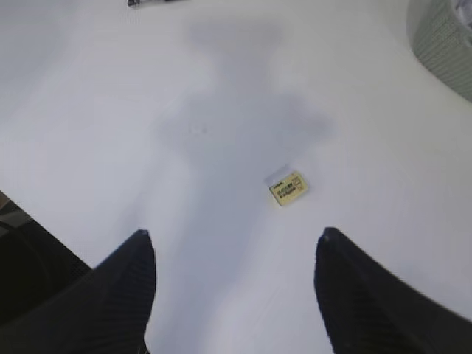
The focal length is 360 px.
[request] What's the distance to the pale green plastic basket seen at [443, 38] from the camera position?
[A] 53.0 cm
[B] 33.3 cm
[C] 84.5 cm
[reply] B
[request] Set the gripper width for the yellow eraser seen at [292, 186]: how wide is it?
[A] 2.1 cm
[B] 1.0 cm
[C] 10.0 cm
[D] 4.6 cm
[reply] A
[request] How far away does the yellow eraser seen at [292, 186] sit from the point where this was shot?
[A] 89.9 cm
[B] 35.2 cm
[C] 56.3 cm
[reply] B
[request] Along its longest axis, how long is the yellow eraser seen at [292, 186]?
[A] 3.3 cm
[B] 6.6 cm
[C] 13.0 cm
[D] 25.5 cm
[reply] A
